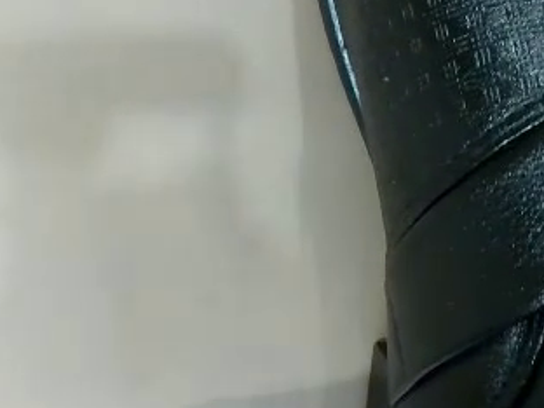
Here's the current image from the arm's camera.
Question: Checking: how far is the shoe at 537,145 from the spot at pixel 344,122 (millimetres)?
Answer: Just about 72 millimetres.

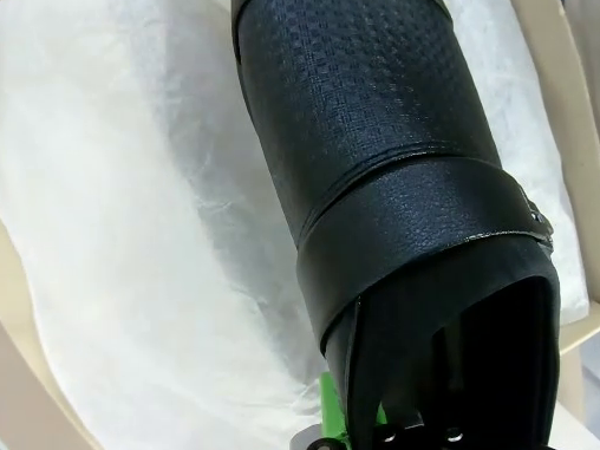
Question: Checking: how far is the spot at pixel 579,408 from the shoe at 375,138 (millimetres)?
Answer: Just about 471 millimetres.

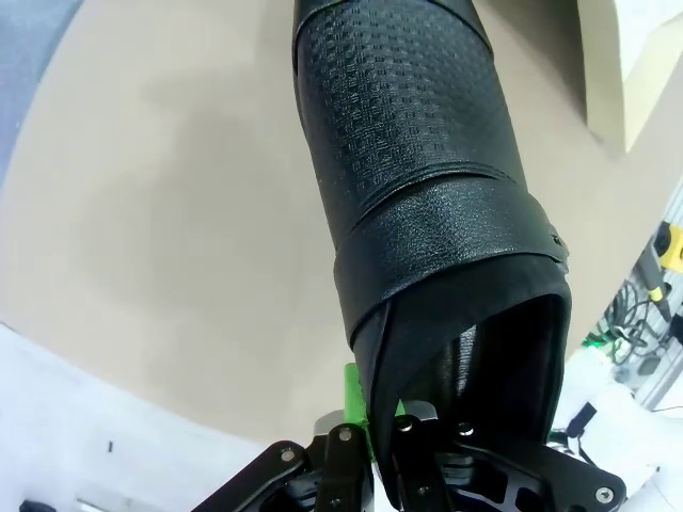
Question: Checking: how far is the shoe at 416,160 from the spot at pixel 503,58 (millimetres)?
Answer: Just about 237 millimetres.

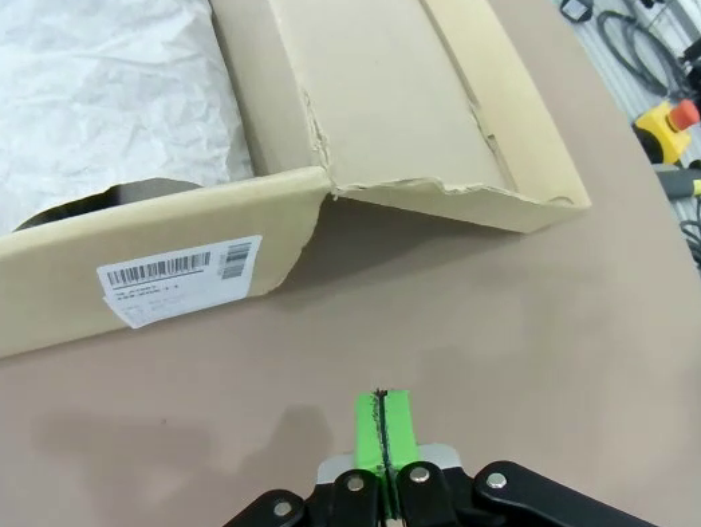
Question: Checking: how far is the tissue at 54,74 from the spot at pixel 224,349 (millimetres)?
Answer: Just about 140 millimetres.

